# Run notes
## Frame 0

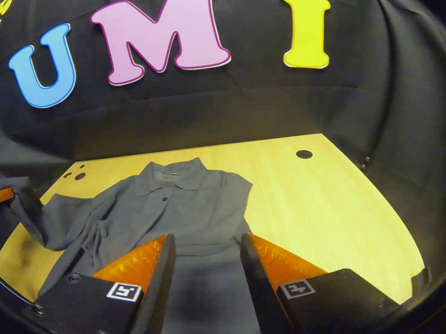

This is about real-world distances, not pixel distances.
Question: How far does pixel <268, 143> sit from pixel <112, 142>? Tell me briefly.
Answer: My estimate is 0.574m.

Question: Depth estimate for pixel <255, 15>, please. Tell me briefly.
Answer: The depth is 0.352m.

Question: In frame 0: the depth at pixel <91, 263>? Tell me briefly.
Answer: The depth is 0.273m.

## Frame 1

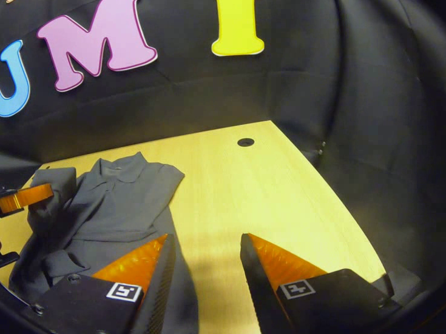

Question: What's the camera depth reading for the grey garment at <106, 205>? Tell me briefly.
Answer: Looks like 0.408m.

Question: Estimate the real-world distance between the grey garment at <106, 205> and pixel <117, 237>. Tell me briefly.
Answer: I'd say 0.127m.

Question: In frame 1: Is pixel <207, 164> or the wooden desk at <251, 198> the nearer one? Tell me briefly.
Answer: The wooden desk at <251, 198> is in front.

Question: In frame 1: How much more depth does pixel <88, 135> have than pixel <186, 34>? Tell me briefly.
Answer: Roughly 0.184m.

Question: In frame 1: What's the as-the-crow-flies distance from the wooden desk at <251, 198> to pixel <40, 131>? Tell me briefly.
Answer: About 0.800m apart.

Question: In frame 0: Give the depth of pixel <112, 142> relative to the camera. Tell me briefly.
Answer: It's 0.627m away.

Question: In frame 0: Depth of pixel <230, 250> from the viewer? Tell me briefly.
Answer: Somewhere near 0.323m.

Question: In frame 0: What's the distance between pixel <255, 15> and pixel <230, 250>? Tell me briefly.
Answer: Just about 0.614m.

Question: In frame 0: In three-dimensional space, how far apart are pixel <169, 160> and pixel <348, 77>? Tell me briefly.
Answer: Approximately 0.720m.

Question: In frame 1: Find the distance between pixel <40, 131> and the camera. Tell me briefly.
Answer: The camera is 0.493m from pixel <40, 131>.

